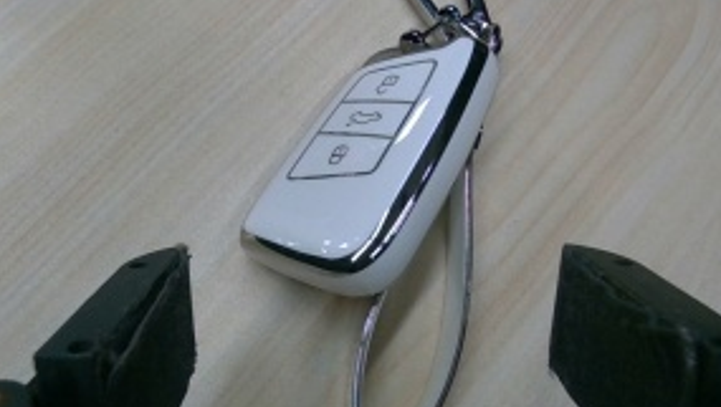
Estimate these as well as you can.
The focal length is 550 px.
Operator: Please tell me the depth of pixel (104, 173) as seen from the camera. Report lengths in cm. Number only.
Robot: 13.8
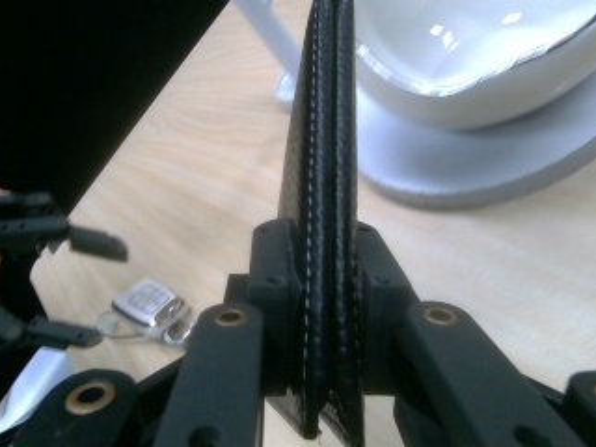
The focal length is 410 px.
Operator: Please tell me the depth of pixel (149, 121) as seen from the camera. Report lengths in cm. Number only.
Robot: 49.8
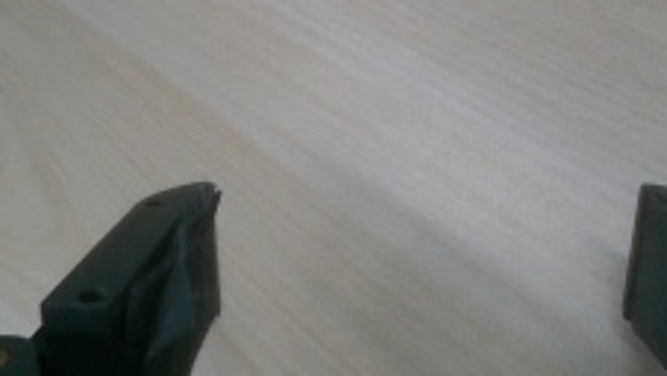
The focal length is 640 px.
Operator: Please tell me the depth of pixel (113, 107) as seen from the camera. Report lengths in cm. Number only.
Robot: 17.4
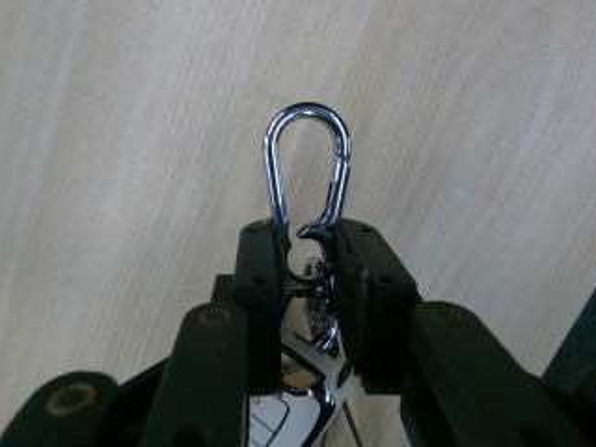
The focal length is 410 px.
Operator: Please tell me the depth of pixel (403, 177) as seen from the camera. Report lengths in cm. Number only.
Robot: 13.4
